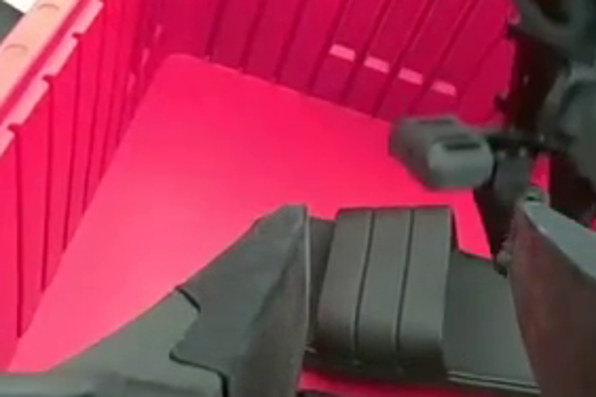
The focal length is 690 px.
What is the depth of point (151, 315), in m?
0.069
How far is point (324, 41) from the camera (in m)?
0.596
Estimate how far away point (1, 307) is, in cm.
34.1
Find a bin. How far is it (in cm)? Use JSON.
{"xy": [275, 11], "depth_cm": 58.1}
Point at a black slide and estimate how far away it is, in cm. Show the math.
Location: (415, 313)
Endpoints: (422, 382), (430, 207)
Span in pixels = √((430 − 422)² + (382 − 207)²) = 175 px
Actual span ≈ 10.5 cm
Distance = focal length × actual span ÷ span in pixels = 690 × 10.5 ÷ 175 = 41.4 cm
